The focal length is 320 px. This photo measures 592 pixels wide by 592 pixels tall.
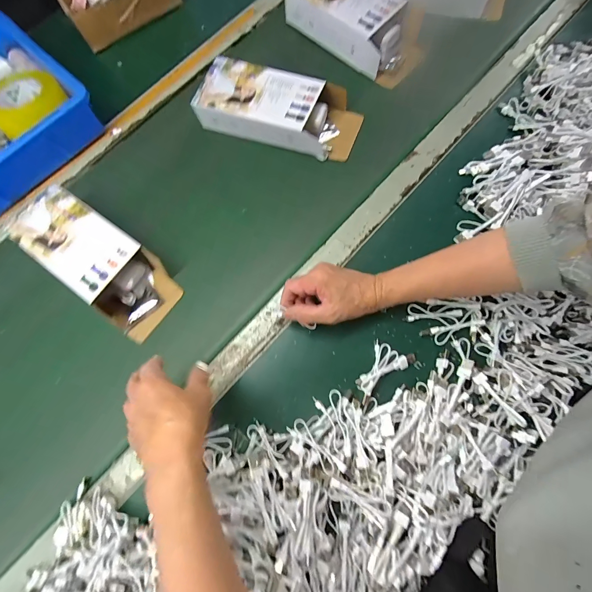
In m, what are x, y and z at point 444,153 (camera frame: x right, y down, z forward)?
(0.221, -0.213, 0.478)

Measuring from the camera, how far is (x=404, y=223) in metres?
0.445

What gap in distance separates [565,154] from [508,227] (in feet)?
0.602

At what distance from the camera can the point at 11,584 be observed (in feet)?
1.233

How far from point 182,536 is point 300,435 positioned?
6.63 inches

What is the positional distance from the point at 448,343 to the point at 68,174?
64.3cm

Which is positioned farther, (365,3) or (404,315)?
(365,3)

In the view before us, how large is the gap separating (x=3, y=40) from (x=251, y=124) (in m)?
0.543

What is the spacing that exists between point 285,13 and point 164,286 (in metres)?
0.542

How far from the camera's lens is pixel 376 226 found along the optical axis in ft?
1.493

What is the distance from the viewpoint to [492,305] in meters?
0.390

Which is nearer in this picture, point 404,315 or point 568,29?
point 404,315

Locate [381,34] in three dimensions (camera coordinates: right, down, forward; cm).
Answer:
(13.8, -42.3, 51.6)

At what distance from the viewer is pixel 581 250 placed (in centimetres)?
26.5

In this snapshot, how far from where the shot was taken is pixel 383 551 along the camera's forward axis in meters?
0.308

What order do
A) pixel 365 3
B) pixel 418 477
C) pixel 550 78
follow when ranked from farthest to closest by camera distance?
pixel 365 3
pixel 550 78
pixel 418 477

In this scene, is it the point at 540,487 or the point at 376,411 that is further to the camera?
the point at 376,411

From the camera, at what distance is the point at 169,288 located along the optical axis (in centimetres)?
45.7

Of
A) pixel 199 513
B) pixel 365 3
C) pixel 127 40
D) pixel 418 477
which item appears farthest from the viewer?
pixel 127 40

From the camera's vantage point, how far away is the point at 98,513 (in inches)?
14.23

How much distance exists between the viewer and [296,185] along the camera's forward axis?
1.866 ft

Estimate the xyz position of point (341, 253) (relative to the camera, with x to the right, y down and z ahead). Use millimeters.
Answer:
(64, -60, 450)

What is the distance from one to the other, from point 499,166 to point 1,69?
0.894 meters
